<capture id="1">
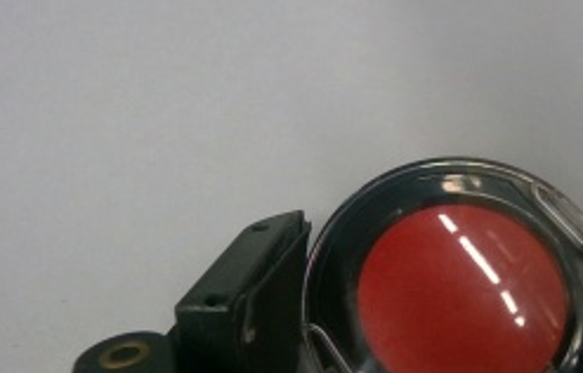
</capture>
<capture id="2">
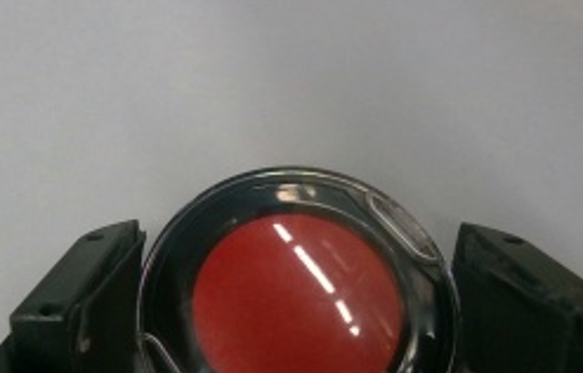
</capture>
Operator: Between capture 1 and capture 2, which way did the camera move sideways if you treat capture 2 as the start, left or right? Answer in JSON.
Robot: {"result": "left"}
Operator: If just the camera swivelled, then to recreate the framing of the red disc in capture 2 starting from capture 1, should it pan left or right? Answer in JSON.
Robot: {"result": "right"}
